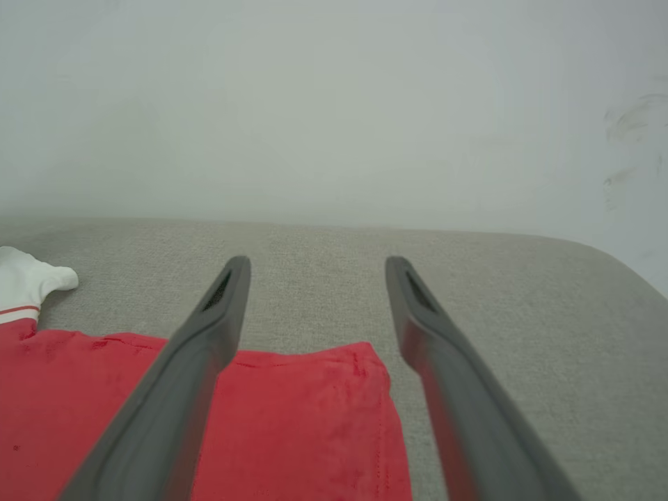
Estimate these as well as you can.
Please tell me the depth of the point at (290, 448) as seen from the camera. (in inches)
7.3

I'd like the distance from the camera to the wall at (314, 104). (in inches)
19.1

